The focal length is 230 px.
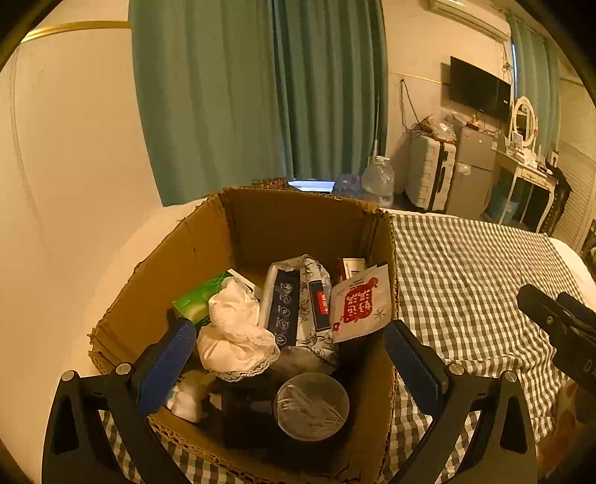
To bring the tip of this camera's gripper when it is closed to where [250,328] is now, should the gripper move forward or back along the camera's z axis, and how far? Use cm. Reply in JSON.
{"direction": "forward", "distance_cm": 2.9}

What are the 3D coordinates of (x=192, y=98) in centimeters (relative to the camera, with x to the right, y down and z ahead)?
(-33.2, -53.1, 60.2)

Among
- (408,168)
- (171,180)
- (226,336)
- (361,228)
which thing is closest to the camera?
(226,336)

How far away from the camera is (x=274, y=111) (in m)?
1.52

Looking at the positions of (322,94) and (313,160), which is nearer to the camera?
(322,94)

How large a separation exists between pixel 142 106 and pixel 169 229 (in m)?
0.41

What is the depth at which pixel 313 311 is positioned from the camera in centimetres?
18.8

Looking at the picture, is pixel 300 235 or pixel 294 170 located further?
pixel 294 170

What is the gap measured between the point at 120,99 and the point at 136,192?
8.56 inches

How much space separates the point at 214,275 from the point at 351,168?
1.83 m

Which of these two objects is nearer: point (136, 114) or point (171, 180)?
point (136, 114)

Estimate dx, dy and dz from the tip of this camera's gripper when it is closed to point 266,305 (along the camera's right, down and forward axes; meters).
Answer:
(-0.020, 0.012, 0.073)

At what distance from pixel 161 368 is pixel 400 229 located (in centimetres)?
44.9

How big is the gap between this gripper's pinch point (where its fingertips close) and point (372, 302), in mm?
65

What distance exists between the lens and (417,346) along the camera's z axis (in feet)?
0.25

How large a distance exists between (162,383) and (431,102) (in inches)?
82.35

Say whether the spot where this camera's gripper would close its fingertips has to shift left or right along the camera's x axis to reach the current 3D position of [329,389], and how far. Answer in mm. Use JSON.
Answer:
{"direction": "right", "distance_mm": 30}

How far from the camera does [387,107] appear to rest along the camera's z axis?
141.5 cm

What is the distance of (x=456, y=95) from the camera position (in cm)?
113.1

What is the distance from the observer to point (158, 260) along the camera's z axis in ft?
0.65

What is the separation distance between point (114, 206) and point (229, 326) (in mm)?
395

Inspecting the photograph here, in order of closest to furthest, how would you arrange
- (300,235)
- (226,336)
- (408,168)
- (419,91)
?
1. (226,336)
2. (300,235)
3. (419,91)
4. (408,168)

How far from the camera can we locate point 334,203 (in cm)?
24.5

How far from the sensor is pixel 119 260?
36.9 centimetres

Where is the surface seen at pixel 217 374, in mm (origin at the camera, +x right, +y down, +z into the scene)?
(-54, 90, 148)

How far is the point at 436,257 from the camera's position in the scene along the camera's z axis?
1.182 ft

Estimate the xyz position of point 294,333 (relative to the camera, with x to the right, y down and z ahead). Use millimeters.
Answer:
(3, 65, 179)
